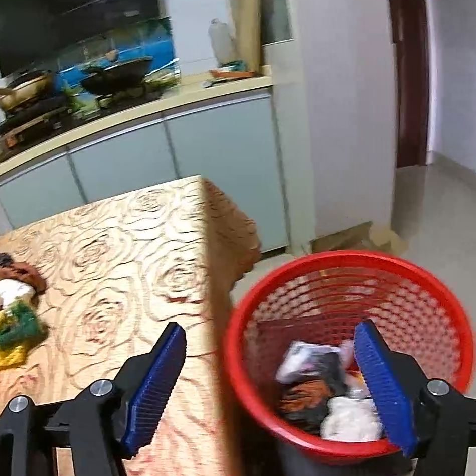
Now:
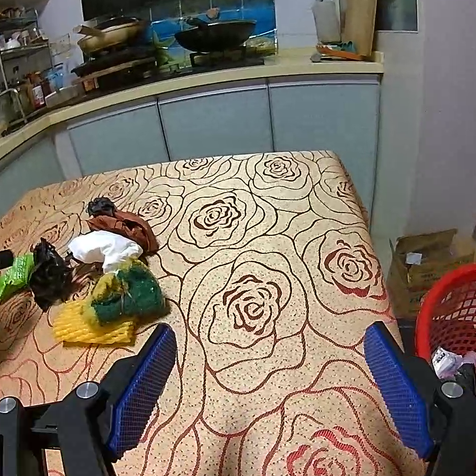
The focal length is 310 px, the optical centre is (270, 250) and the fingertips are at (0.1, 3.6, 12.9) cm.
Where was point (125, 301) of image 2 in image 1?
[14, 330]
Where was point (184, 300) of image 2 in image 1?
[58, 325]
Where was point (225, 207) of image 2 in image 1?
[98, 245]
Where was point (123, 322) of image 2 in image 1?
[15, 347]
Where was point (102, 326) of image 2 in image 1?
[2, 351]
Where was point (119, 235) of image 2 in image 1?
[15, 281]
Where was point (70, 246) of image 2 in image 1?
out of view
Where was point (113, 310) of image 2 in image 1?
[7, 338]
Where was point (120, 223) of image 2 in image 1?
[15, 272]
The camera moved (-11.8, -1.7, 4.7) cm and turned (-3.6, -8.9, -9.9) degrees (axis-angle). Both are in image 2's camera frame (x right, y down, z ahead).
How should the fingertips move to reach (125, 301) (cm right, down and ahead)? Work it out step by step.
Match in image 1: (14, 330)
Lens distortion: too large to triangulate
Depth by eye ≈ 22.2 cm
Right of the camera ≈ -11.4 cm
Down from the camera ≈ 4.0 cm
Offset = (right, down, depth) - fingertips = (-11.4, 4.0, 22.2) - (0.1, 3.6, 12.9) = (-11.5, 0.4, 9.3) cm
Is that point where the fingertips would close? no
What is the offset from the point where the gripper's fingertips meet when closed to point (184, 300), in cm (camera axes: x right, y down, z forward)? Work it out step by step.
Match in image 1: (58, 325)
Lens distortion: too large to triangulate
Depth by eye ≈ 25.5 cm
Right of the camera ≈ -7.3 cm
Down from the camera ≈ 4.3 cm
Offset = (right, down, depth) - fingertips = (-7.3, 4.3, 25.5) - (0.1, 3.6, 12.9) = (-7.4, 0.7, 12.6) cm
Is that point where the fingertips would close? no
